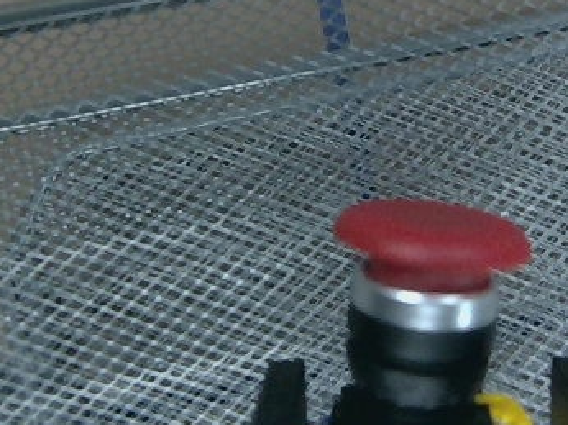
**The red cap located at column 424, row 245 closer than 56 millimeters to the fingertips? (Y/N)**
Y

